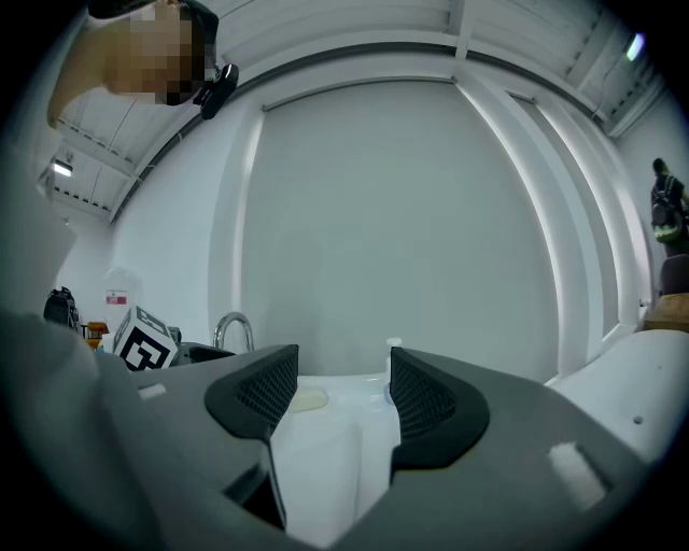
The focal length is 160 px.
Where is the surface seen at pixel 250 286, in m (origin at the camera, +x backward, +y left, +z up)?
(-0.670, 0.431, -0.070)

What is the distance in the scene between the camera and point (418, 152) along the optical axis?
640mm

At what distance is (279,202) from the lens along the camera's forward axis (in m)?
0.71

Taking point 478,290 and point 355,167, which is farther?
point 355,167

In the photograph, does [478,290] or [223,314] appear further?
[223,314]

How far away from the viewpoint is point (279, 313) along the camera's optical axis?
625 millimetres

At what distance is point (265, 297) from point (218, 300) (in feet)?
0.66

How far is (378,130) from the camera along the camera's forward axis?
0.69 metres

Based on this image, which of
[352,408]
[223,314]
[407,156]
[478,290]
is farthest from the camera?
[407,156]

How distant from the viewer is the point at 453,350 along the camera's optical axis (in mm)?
495

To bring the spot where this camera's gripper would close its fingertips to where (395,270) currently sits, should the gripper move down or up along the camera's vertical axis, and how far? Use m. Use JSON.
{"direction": "up", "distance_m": 0.056}

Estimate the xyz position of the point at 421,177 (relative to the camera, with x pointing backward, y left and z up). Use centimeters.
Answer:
(-61.8, -33.1, 41.5)

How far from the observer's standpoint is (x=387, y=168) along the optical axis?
649 mm

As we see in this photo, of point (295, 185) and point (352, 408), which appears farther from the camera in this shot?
point (295, 185)

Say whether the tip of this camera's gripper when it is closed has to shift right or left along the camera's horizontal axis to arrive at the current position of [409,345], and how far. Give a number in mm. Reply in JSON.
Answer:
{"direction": "right", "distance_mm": 232}

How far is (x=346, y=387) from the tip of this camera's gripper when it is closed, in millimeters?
383

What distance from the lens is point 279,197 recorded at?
0.72 metres

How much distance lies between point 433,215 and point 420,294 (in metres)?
0.32

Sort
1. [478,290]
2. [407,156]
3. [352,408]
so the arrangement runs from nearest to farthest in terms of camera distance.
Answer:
1. [352,408]
2. [478,290]
3. [407,156]

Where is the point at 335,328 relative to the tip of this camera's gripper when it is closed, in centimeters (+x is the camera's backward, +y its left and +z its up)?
(-47.0, 3.2, -15.8)

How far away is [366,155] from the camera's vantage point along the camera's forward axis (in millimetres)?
677

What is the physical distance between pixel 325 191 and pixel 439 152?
59.5cm

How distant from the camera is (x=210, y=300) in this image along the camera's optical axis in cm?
52.7

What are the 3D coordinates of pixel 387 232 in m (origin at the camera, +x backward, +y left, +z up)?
(-0.604, -0.158, 0.148)

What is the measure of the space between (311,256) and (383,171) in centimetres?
49.3

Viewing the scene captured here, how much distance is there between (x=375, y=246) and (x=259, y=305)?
1.767 feet

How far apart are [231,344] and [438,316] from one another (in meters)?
0.84
